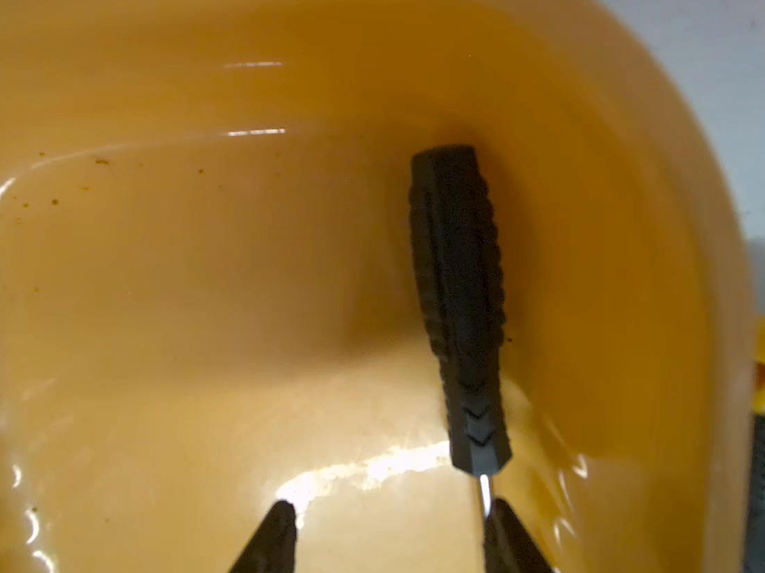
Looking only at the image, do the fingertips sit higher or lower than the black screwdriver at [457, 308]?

Lower.

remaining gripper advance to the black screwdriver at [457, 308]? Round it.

~2 cm.

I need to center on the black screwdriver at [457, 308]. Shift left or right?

Right.

